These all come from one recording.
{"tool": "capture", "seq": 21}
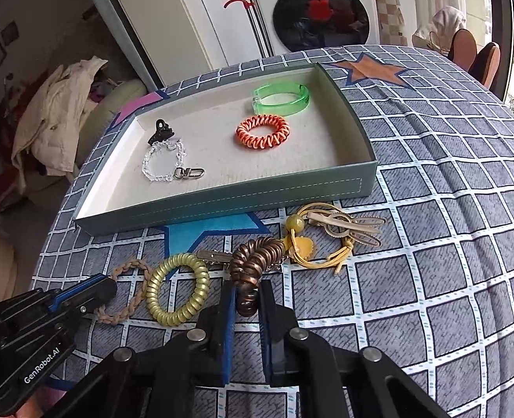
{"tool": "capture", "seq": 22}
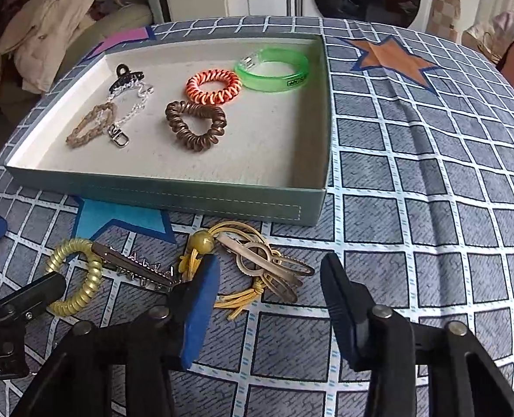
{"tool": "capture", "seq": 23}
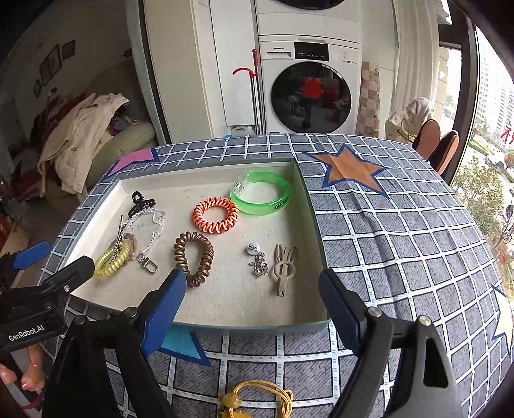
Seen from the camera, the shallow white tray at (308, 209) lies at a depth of 19.5 cm.
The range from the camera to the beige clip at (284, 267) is 18.0 cm.
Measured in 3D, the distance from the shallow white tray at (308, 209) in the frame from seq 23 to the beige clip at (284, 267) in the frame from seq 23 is 6.3 cm.
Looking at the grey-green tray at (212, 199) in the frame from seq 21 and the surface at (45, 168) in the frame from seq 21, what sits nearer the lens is the grey-green tray at (212, 199) in the frame from seq 21.
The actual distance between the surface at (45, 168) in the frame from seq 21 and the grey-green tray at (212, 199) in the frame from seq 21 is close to 123.9 cm.
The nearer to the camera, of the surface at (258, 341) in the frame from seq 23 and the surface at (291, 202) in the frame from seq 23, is the surface at (258, 341) in the frame from seq 23.
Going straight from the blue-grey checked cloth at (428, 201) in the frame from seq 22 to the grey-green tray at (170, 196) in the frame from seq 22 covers 17.0 cm.
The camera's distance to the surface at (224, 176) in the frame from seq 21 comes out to 22.5 cm.
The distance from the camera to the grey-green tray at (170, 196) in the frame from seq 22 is 15.3 cm.
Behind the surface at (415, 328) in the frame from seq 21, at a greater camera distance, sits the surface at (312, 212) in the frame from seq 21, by 6.7 cm.
